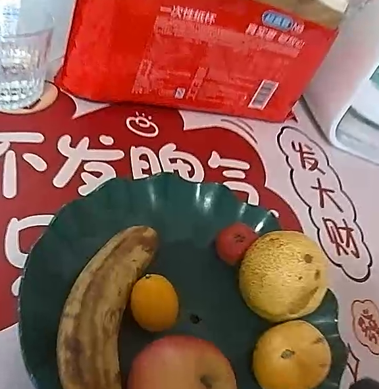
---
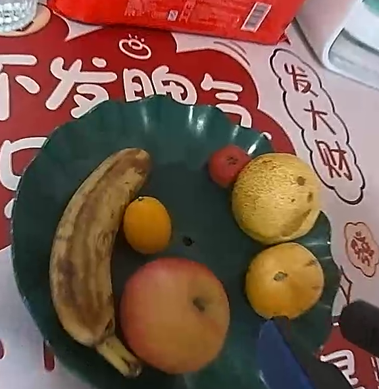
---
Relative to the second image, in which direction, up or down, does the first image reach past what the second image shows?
up
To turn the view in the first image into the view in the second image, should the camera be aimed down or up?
down
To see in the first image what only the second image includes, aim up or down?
down
